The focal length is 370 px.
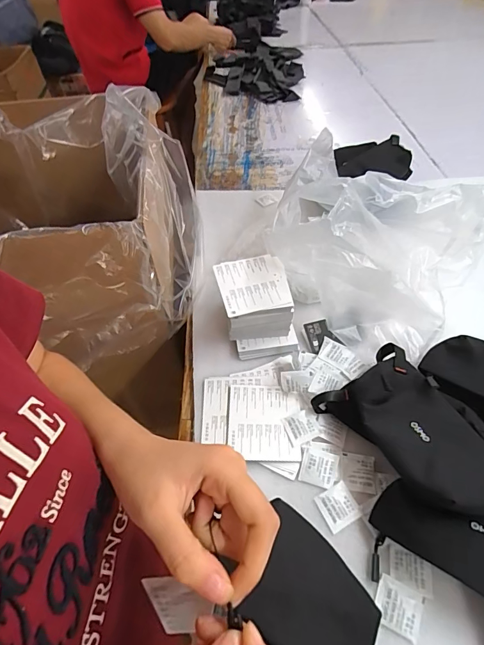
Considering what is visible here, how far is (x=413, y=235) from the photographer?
20.86 inches

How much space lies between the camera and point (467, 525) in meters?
0.365

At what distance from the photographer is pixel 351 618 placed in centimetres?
32.6

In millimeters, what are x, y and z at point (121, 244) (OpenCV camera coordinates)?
(-153, -103, 473)

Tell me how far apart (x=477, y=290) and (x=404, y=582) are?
1.543 feet

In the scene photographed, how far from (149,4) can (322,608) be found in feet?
5.795

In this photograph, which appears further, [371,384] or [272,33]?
[272,33]

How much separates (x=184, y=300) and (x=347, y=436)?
31.4 centimetres

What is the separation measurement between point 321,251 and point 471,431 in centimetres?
27.2

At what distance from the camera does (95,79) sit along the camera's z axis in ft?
4.807

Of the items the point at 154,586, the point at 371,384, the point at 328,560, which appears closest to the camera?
the point at 154,586

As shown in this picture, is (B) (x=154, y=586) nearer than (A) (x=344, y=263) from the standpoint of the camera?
Yes

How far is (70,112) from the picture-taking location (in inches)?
28.57

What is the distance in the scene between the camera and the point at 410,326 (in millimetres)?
530

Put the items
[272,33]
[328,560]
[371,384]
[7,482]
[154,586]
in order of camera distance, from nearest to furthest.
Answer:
[7,482]
[154,586]
[328,560]
[371,384]
[272,33]

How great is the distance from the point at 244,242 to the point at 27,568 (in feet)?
1.818

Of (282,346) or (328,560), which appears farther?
(282,346)

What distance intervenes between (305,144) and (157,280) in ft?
2.308

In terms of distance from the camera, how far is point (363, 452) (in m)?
0.463

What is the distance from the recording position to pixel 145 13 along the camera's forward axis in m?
1.326

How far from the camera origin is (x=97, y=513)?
0.823 feet

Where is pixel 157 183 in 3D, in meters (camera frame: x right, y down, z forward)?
(-0.130, -0.218, 0.561)

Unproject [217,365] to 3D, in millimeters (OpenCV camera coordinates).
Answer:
(-35, 59, 550)
